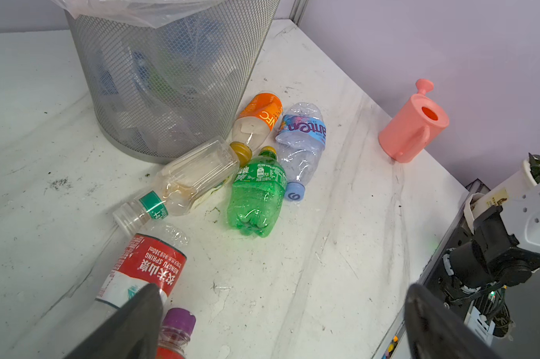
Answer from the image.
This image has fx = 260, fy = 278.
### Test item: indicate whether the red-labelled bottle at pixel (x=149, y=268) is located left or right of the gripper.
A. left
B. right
A. left

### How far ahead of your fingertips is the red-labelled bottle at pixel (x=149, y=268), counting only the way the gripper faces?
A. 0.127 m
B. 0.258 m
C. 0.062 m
A. 0.127 m

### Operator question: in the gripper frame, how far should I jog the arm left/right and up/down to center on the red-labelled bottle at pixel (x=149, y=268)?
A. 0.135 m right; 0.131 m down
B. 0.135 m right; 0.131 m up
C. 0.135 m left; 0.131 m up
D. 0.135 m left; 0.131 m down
D. 0.135 m left; 0.131 m down

